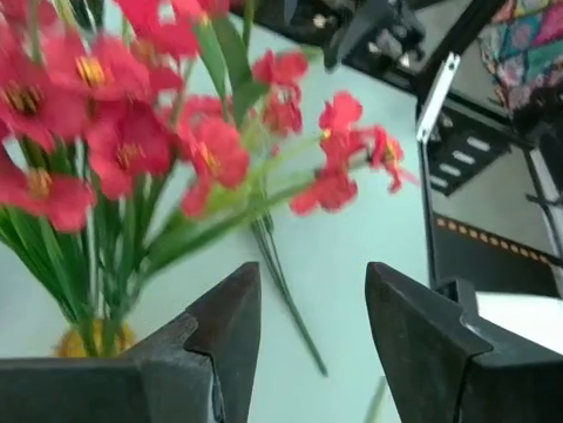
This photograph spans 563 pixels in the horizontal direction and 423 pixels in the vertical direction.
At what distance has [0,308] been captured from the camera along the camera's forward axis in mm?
313

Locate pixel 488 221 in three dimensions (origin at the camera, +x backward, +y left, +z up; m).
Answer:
(-1.955, -1.067, -0.052)

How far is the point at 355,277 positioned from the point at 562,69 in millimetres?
2679

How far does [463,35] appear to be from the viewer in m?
0.613

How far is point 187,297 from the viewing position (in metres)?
0.374

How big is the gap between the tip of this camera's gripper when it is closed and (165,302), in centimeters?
29.0

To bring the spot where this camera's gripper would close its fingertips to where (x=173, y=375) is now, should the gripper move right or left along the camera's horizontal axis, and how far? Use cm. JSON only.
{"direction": "left", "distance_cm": 2.2}

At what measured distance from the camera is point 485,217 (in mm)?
1962

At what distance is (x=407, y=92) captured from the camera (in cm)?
71.3

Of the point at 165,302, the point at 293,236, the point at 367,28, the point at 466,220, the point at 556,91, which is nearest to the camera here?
the point at 367,28

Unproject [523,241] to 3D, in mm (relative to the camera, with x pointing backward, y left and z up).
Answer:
(-1968, -1260, -156)

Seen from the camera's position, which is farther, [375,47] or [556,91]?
[556,91]

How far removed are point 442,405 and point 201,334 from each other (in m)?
0.044

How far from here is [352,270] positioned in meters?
0.465

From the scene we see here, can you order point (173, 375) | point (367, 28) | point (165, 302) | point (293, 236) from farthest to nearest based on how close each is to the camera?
point (293, 236) > point (165, 302) > point (367, 28) > point (173, 375)

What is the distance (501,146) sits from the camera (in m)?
0.763

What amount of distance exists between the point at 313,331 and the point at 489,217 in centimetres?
189.6

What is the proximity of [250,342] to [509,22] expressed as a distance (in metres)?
3.733

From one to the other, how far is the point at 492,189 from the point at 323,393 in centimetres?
210.6

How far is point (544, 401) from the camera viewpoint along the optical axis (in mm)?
44

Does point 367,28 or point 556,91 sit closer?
point 367,28

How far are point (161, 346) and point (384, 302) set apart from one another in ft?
0.175

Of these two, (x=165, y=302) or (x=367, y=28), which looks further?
(x=165, y=302)

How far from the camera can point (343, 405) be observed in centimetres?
37.2

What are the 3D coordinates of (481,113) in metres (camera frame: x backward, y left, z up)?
(-0.751, -0.395, 0.193)

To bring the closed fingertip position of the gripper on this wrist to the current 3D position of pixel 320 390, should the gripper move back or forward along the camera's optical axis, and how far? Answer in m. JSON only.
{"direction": "forward", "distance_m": 0.263}

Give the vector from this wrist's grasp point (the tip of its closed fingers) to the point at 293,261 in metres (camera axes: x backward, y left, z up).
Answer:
(-0.333, -0.005, -0.038)
